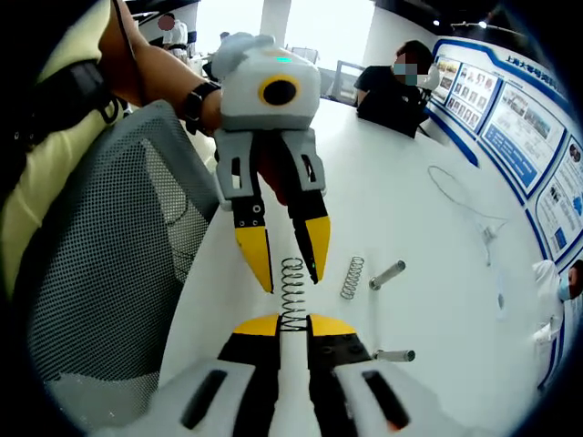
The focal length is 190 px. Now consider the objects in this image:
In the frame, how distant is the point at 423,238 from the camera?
27.1 cm

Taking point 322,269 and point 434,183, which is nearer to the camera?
point 322,269

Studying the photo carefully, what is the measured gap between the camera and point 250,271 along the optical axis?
0.206m

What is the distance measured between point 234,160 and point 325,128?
0.386 metres

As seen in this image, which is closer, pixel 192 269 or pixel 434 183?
pixel 192 269

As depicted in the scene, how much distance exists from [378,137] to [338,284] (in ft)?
1.502

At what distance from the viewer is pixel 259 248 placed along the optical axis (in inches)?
4.93

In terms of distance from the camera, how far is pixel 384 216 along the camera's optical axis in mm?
286

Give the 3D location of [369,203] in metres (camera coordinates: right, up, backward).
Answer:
(0.122, 0.035, -0.297)

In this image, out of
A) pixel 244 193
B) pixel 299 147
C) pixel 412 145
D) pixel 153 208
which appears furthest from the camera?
pixel 412 145

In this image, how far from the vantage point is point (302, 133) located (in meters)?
0.156

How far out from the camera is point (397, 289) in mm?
213

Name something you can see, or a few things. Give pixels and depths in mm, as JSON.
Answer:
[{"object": "spring", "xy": [291, 289], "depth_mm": 201}]

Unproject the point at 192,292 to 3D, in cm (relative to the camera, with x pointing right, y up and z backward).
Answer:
(-11.2, -7.4, -18.0)

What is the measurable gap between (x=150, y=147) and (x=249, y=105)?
0.436 feet

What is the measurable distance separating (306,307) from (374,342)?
0.298ft

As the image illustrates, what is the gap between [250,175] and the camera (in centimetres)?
13.4

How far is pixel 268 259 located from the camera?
4.94 inches
